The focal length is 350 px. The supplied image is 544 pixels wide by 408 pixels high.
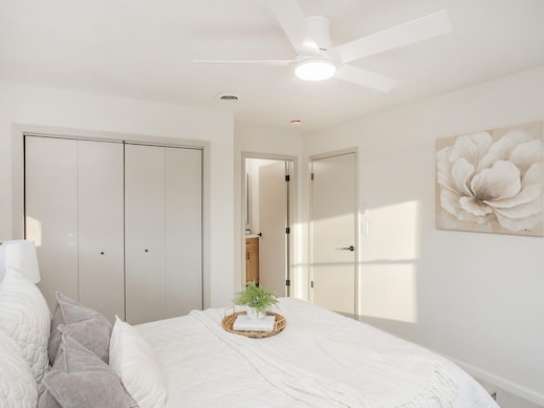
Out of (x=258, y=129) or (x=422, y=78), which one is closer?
(x=422, y=78)

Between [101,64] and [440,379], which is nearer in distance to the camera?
[440,379]

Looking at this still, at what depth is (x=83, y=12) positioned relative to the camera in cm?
183

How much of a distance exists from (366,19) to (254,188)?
13.4 ft

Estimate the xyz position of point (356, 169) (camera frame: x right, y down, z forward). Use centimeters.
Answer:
(99, -40, 409)

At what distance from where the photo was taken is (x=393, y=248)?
3654 mm

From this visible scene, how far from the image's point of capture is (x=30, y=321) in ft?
4.32

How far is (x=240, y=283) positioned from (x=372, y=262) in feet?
5.37

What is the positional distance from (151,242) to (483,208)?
3.02 m

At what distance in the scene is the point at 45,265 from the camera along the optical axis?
3.05m

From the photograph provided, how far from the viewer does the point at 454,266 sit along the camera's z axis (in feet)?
10.2

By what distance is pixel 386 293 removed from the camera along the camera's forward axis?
372 centimetres

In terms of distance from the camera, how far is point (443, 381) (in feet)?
5.03

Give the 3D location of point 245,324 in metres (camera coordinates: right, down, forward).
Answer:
(-0.16, 0.72, 2.08)

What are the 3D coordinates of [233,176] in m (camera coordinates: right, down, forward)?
(-0.43, -0.30, 3.88)

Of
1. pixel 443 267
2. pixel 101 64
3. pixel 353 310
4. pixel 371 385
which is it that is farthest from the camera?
pixel 353 310

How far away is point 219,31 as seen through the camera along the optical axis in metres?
2.03

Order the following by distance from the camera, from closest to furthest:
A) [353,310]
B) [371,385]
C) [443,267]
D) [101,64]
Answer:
[371,385], [101,64], [443,267], [353,310]

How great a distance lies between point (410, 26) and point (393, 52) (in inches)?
34.3

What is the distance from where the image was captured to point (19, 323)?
1262 mm

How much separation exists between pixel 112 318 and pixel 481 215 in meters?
3.43

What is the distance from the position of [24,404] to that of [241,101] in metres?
2.92
